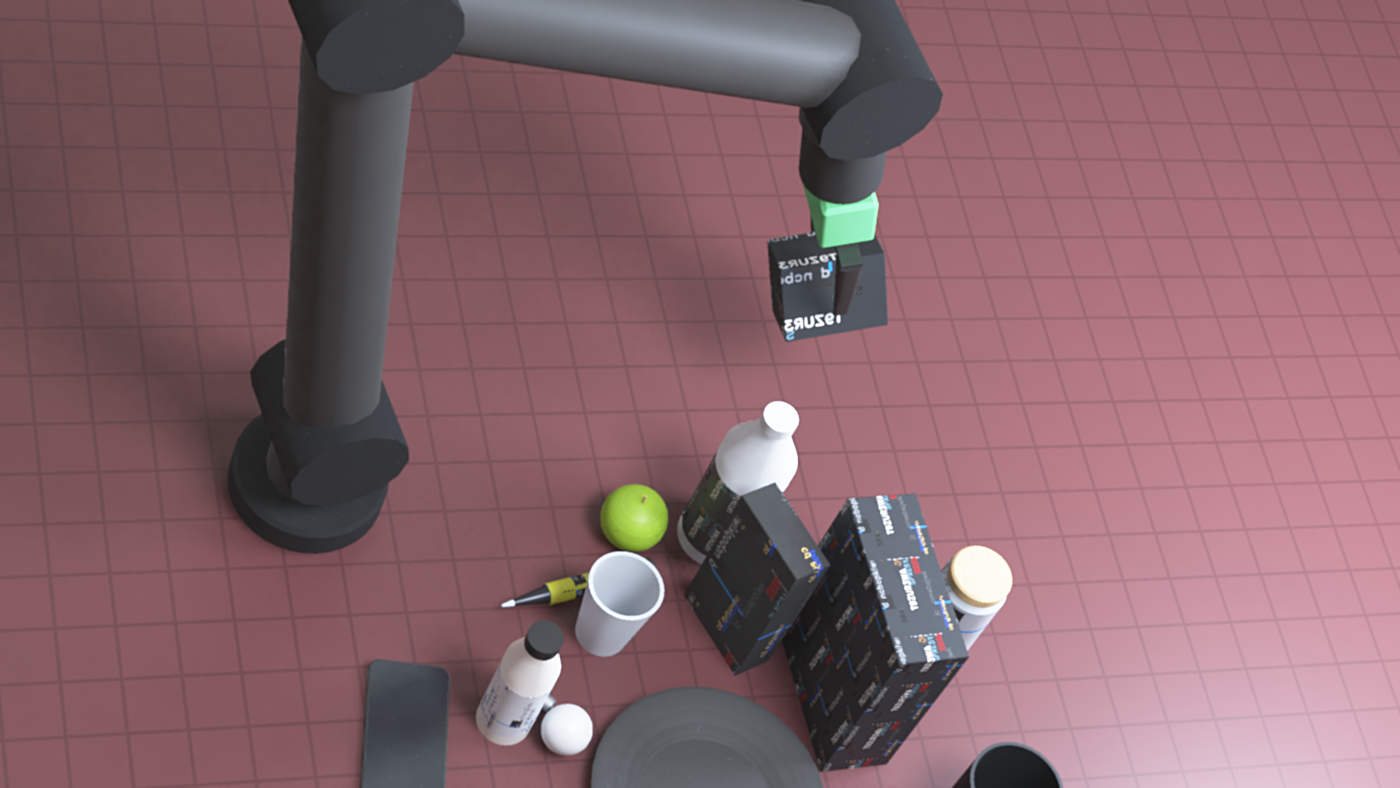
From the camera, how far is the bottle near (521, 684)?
2.3 m.

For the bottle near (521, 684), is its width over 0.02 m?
yes

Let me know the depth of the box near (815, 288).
Roughly 2.5 m from the viewpoint.

